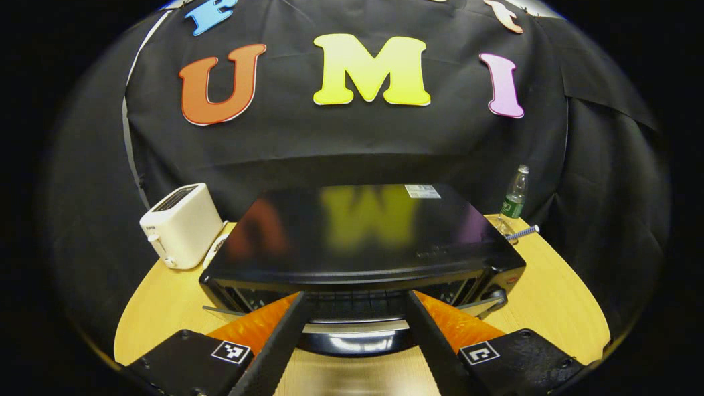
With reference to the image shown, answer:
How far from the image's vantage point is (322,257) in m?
0.170

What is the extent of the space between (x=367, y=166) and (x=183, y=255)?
574 mm

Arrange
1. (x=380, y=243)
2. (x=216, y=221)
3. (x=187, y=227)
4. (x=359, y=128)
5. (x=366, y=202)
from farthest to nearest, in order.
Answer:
(x=359, y=128) > (x=216, y=221) > (x=187, y=227) > (x=366, y=202) > (x=380, y=243)

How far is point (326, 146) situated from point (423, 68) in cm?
43.0

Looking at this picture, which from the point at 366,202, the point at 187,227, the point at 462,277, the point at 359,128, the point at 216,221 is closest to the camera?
the point at 462,277

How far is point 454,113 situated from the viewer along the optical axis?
0.583m

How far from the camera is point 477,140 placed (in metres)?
0.618

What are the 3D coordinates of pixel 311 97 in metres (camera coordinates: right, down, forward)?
(-0.122, -0.342, 0.566)

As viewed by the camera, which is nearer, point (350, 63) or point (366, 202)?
point (366, 202)

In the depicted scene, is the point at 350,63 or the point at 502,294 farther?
the point at 350,63

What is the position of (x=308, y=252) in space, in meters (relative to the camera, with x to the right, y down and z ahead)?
(-0.038, 0.053, 0.175)

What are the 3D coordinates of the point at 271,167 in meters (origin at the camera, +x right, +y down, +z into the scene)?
(-0.248, -0.109, 0.622)

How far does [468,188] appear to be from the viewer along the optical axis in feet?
2.259

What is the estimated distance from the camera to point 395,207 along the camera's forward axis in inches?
9.62

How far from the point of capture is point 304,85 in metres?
0.548

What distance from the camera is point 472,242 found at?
0.579 ft

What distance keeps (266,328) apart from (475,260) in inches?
6.66

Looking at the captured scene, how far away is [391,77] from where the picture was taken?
555 millimetres

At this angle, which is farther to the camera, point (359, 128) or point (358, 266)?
point (359, 128)

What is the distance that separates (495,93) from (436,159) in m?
0.368

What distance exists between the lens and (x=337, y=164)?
0.640 meters

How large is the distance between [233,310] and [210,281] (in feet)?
0.189

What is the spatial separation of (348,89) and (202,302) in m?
0.709
